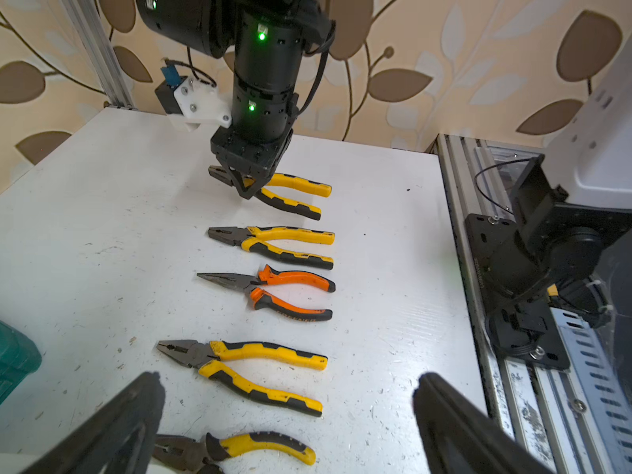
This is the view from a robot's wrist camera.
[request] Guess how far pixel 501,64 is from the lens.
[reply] ~47.4 cm.
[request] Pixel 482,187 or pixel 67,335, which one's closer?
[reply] Pixel 67,335.
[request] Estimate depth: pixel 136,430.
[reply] ~7.5 cm.
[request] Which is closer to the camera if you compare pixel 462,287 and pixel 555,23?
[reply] Pixel 462,287.
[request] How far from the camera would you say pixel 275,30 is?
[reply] ~18.0 cm.
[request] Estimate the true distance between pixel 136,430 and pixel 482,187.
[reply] ~53.8 cm.
